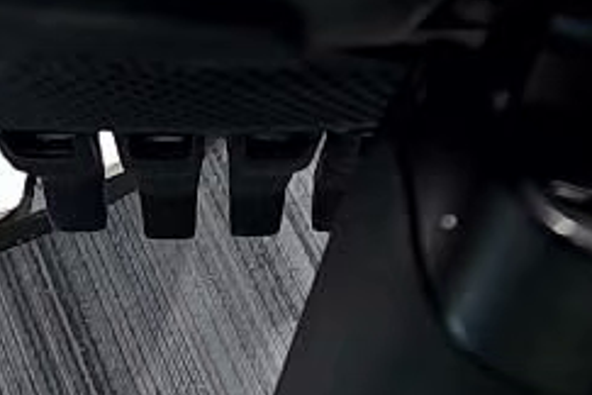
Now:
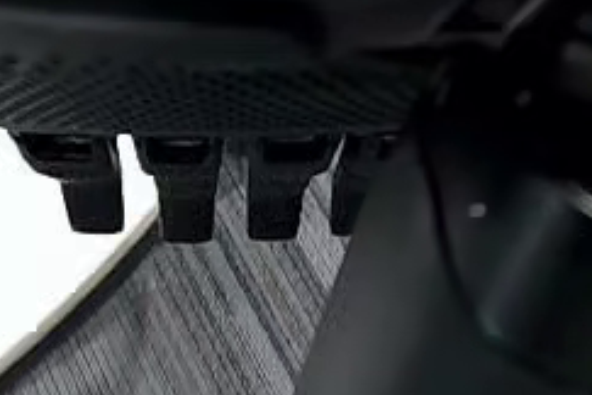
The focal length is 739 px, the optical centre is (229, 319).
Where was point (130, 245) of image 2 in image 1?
hidden
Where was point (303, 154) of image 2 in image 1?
on the gripper
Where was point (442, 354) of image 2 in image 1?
on the gripper
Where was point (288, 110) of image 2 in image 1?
on the gripper
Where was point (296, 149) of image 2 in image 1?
on the gripper
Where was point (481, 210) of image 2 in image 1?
on the gripper
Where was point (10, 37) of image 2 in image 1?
on the gripper
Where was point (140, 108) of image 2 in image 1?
on the gripper
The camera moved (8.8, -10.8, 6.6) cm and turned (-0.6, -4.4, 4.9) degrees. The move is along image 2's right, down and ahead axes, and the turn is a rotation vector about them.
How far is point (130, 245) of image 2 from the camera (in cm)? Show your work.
Match in image 1: hidden, so can't triangulate
Estimated depth ≈ 27.9 cm
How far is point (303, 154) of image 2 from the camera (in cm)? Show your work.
Match in image 1: it moves with the camera, so can't triangulate
Estimated depth ≈ 11.7 cm
